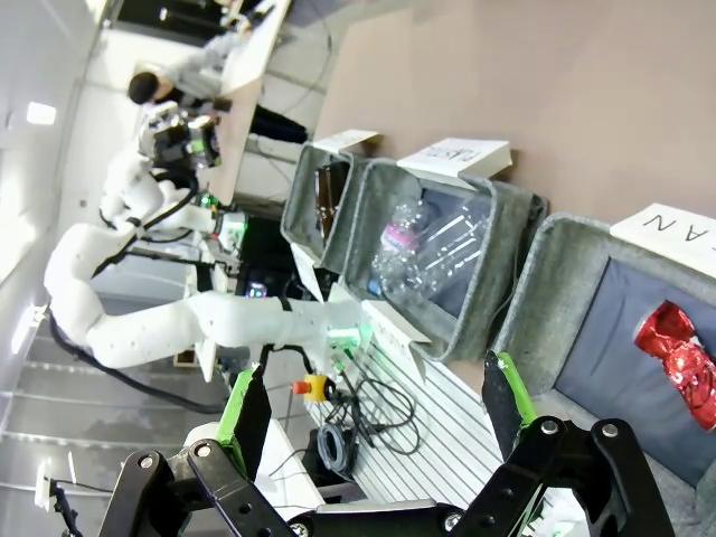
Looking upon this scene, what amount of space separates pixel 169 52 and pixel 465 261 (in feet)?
17.147

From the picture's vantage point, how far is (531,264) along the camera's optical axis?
0.362 m

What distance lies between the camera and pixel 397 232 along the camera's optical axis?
620 millimetres

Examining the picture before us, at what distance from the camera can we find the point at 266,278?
2.262m

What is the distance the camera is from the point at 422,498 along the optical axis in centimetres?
75.9

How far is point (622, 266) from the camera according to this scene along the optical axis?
362mm

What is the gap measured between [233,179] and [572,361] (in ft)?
5.708

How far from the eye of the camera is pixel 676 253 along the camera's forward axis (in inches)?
9.60

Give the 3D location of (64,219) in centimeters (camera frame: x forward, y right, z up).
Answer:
(431.7, -383.2, 73.1)

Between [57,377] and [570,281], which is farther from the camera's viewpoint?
[57,377]

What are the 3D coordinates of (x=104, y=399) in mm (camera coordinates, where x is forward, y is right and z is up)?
(3012, -2247, -1097)

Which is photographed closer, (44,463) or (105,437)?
(44,463)

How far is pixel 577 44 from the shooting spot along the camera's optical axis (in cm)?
41.6

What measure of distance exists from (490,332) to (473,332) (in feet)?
0.104

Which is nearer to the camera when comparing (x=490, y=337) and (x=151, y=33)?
(x=490, y=337)

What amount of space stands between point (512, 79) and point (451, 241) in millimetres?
255

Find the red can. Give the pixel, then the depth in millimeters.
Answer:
(676, 365), 271 millimeters

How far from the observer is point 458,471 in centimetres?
69.0
